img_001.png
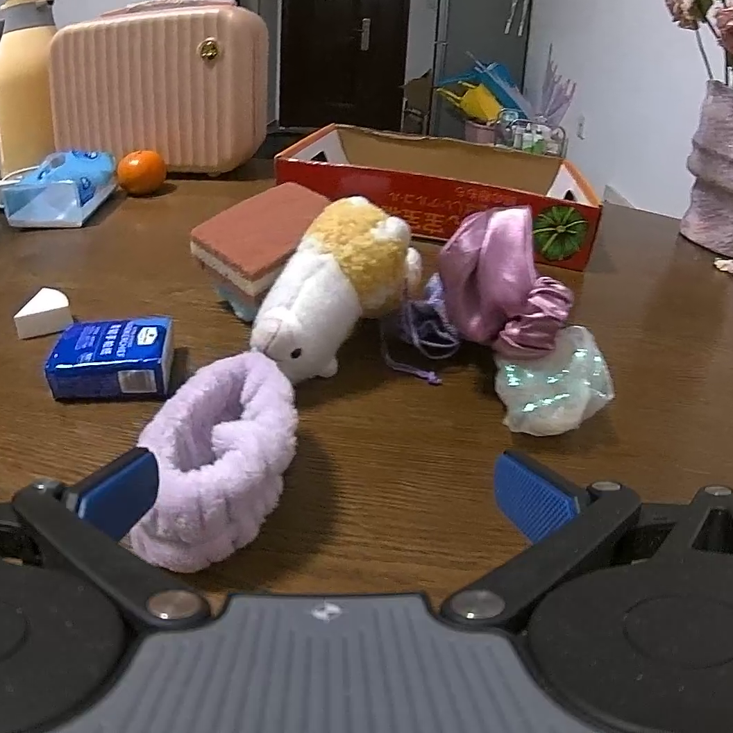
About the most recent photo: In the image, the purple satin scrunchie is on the right.
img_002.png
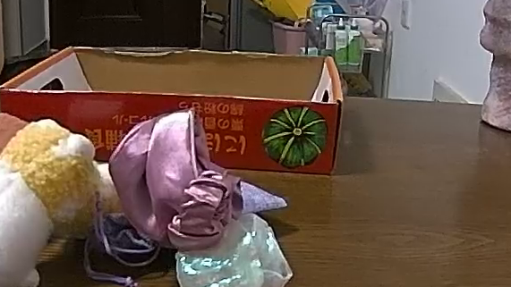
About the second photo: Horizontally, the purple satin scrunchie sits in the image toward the left.
